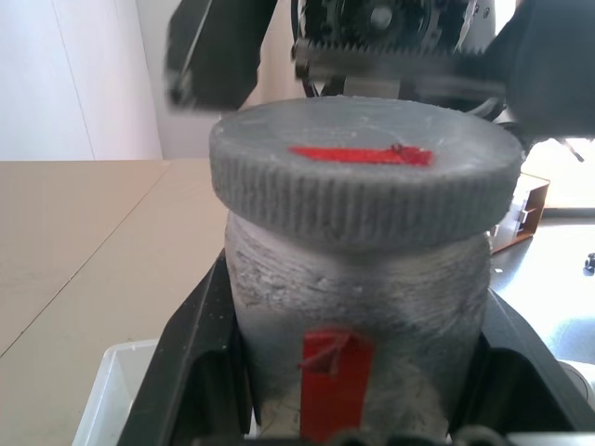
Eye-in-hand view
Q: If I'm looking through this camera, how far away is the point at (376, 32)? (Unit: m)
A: around 0.109 m
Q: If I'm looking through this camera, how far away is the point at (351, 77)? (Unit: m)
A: around 0.112 m
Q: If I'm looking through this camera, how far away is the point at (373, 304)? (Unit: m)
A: around 0.054 m
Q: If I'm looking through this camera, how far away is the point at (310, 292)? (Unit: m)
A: around 0.055 m
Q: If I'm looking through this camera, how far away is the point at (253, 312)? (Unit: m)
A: around 0.060 m
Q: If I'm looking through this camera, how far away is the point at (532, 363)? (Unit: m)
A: around 0.058 m
